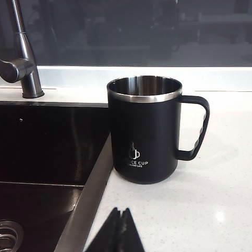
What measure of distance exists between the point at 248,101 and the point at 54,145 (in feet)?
1.431

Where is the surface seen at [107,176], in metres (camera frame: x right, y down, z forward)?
(-0.022, 0.061, 0.289)

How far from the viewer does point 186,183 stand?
27.4cm

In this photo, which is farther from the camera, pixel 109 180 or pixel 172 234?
pixel 109 180

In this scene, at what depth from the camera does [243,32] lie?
0.538m

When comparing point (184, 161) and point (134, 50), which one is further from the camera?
point (134, 50)

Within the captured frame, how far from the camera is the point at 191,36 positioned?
1.828 feet

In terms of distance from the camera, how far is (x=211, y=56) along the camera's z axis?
0.571 m

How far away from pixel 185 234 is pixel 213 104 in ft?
1.149

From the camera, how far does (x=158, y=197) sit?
0.256 meters

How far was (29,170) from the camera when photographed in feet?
1.912

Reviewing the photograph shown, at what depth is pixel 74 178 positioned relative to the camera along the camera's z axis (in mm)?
575

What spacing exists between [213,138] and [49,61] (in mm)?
463

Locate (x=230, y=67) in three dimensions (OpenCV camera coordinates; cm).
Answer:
(25.8, -14.6, 57.5)

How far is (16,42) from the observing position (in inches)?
21.50

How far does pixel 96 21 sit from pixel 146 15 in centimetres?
11.9

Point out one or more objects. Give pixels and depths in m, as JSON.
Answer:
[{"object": "mug", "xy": [145, 132], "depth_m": 0.241}, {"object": "sink", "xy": [32, 152], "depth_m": 0.559}, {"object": "table", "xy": [246, 174], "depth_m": 0.285}]

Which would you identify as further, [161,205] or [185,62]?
[185,62]
